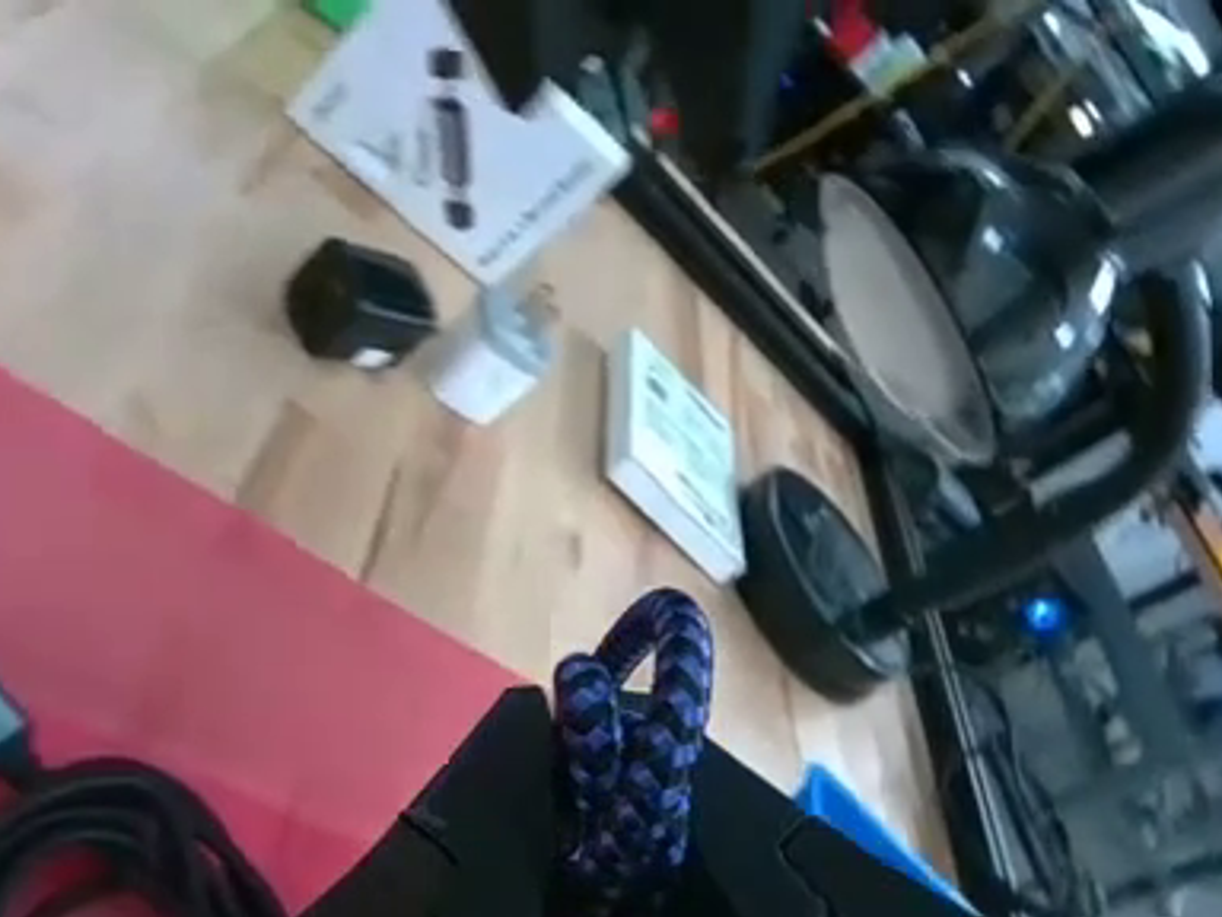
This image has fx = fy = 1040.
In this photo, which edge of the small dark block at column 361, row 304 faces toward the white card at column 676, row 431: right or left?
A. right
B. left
A.
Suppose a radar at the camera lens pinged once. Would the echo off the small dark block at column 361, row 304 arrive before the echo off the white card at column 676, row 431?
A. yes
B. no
A.
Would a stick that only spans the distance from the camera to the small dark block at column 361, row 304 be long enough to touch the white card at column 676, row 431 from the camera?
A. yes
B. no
B.
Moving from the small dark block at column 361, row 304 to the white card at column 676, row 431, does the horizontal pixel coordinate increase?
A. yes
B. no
A.
